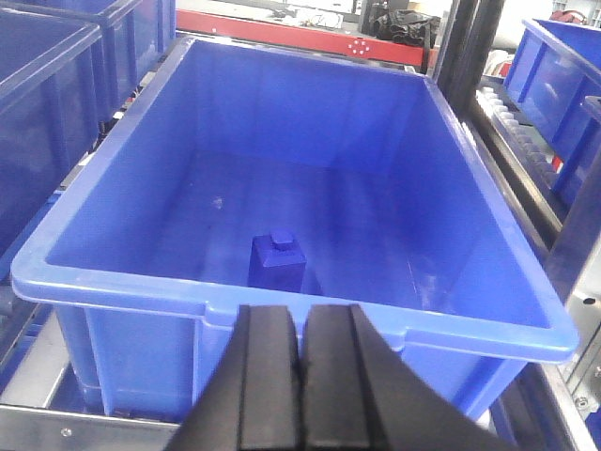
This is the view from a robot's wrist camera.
Judge whether the bin at (122, 282) lies more than 56 cm away from the camera. True or false? False
How far do you reckon the bin at (122, 282) is from the point at (471, 15)? Reply in plain English. The vector from the bin at (122, 282) to the point at (471, 15) has a length of 81.5 cm.
Find the distance between the point at (471, 15) and the camera. Reply in plain English. In camera coordinates, the point at (471, 15) has a depth of 85.4 cm.
Can you tell me which is farther away, the point at (373, 281) or the point at (155, 339)? Reply in plain English. Comparing how far the point at (373, 281) and the point at (155, 339) are from the camera, the farther is the point at (373, 281).
Any idea how far the point at (155, 339) is from the point at (373, 281)? Reply in plain English. Straight-line distance, the point at (155, 339) to the point at (373, 281): 29.4 cm.
How far is the point at (210, 198) from the point at (21, 206)? Reply in plain English. Going straight from the point at (210, 198) to the point at (21, 206) covers 21.9 cm.
is the point at (32, 397) nearer to camera compared to the point at (205, 209)
True or false? True
Of the point at (21, 206) and the point at (210, 198), which one is farther from the camera? Reply in plain English. As for the point at (210, 198) and the point at (21, 206), the farther away is the point at (210, 198).
